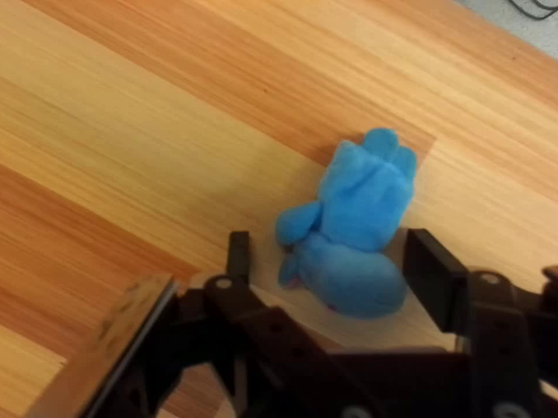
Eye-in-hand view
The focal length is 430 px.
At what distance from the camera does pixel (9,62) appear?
0.163 m
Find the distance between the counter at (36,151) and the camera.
0.166 m
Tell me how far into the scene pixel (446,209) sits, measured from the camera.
0.169 m
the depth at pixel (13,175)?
0.167 m
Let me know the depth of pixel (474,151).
0.168 m
